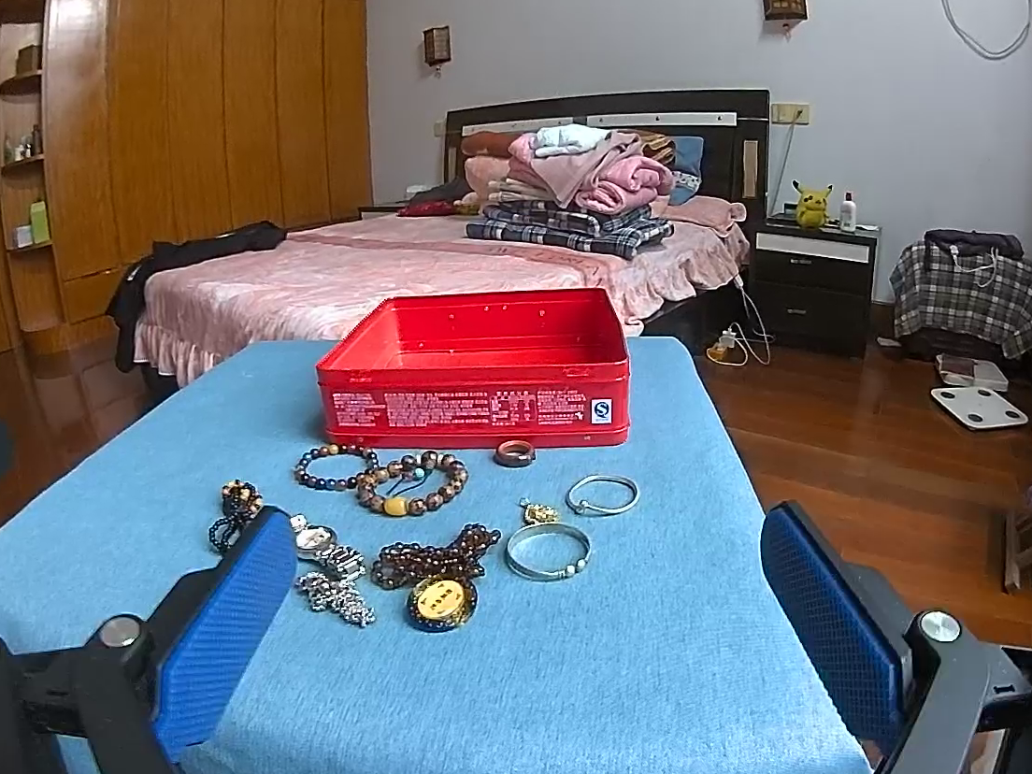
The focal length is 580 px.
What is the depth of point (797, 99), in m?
2.140
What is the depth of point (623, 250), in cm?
157.3
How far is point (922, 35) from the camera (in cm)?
170.1
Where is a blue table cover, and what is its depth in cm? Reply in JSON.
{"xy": [636, 717], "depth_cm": 20.3}
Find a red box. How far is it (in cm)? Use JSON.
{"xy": [454, 370], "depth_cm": 41.9}
